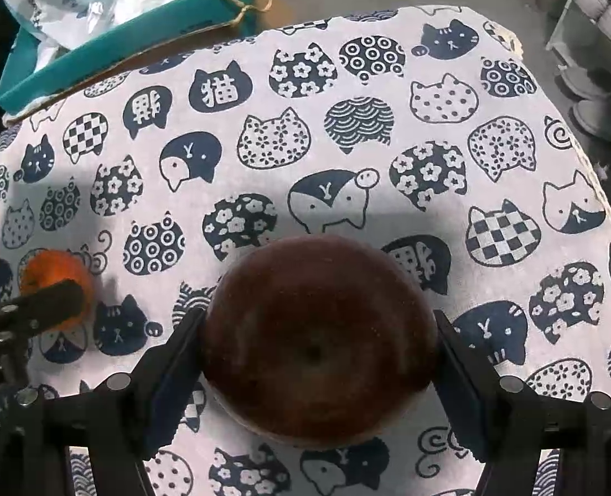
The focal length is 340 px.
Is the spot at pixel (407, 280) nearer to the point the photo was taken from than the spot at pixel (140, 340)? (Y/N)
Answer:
Y
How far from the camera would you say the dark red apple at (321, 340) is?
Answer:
approx. 3.4 inches
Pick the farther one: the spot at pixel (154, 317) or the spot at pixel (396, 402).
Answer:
the spot at pixel (154, 317)
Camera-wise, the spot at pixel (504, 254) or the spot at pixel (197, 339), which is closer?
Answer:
the spot at pixel (197, 339)
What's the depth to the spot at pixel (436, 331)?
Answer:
approx. 3.8 inches
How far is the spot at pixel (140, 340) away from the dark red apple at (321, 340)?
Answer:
approx. 5.0 inches
